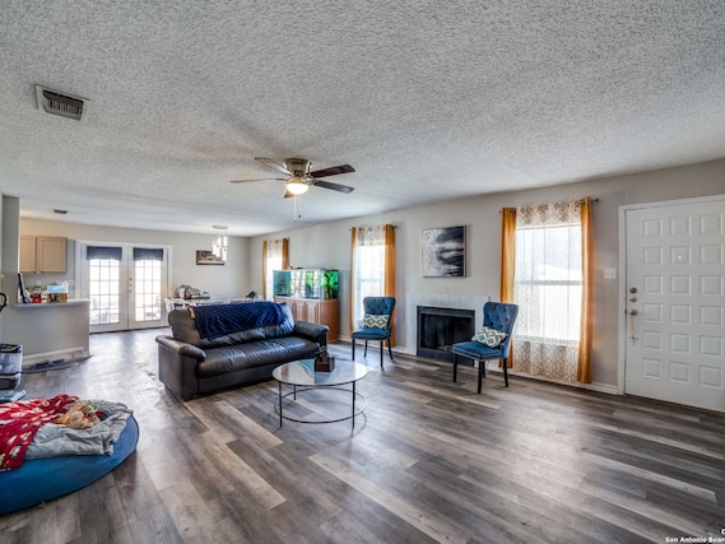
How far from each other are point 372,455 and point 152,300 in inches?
314

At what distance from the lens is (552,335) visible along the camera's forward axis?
4215mm

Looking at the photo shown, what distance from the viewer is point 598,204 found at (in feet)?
12.8

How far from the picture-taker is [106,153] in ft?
10.4

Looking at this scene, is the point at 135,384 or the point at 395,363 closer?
the point at 135,384

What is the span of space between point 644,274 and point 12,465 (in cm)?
544

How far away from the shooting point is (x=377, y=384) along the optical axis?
4154 mm

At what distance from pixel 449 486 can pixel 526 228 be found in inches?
131

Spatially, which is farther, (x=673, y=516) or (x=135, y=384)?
(x=135, y=384)

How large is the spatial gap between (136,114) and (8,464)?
233 cm

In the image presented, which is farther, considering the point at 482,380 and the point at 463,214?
the point at 463,214

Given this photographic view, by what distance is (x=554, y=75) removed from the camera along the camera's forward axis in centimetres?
192

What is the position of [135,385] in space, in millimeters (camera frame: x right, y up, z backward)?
(-2688, -1345, -4147)

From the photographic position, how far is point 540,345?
4286 millimetres

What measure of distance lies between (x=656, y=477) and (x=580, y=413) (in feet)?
3.41

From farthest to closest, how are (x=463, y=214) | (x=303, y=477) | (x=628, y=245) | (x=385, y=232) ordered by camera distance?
(x=385, y=232)
(x=463, y=214)
(x=628, y=245)
(x=303, y=477)

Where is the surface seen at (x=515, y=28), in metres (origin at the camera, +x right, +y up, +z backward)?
(0.70, 1.11, -1.57)

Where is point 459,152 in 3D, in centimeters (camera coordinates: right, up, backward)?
(88, 108, -312)

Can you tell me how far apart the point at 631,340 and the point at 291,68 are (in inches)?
165

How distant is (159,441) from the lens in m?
2.76

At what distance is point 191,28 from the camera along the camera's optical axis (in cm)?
158

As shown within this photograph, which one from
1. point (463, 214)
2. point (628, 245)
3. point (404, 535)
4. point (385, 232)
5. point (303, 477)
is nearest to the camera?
point (404, 535)

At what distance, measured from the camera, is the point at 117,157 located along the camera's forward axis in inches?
129
